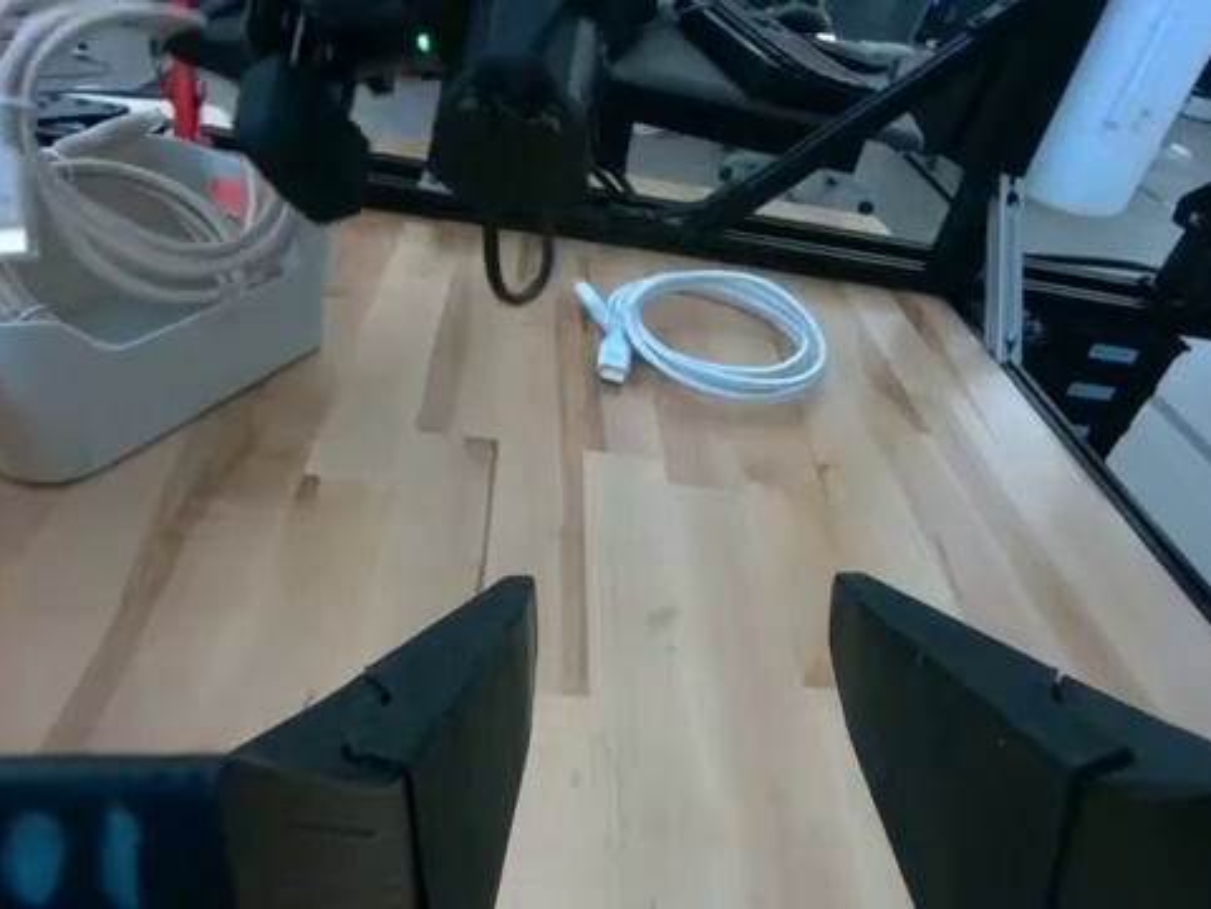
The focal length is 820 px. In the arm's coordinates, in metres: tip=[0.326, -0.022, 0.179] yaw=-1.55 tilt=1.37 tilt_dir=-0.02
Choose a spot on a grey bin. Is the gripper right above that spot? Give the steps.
Grey bin: pixel (66, 390)
Going straight down, the gripper lands: below the image
Error right in the image ≈ -0.207 m
Error up in the image ≈ 0.199 m
Image right, in the arm's axes = (cos(yaw), sin(yaw)) = (cos(-1.55), sin(-1.55)) = (0.021, -1.000)
Image up, in the arm's axes = (-sin(yaw), cos(yaw)) = (1.000, 0.021)
Move = error right · image right + error up · image up = -0.207 · (0.021, -1.000) + 0.199 · (1.000, 0.021) = (0.195, 0.211) m
New position = tip + move = (0.326, -0.022) + (0.195, 0.211) = (0.521, 0.189) m
Length of the move = √(0.195² + 0.211²) = 0.287 m
Lined up (within 0.02 m)? 0.287 ≥ 0.02, so no
